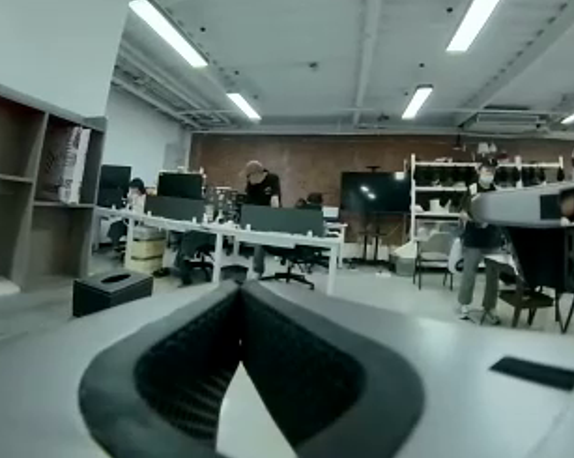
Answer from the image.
Between the spot at pixel 335,25 and the spot at pixel 178,94, the one that lies farther from the camera is the spot at pixel 178,94.
Between the spot at pixel 86,264 and the spot at pixel 167,146, the one that lies farther from the camera is the spot at pixel 167,146.
Between the spot at pixel 468,318 and the spot at pixel 42,270, the one that lies farther from the camera is the spot at pixel 468,318.
The spot at pixel 358,109 lies at roughly 4.59 meters from the camera.
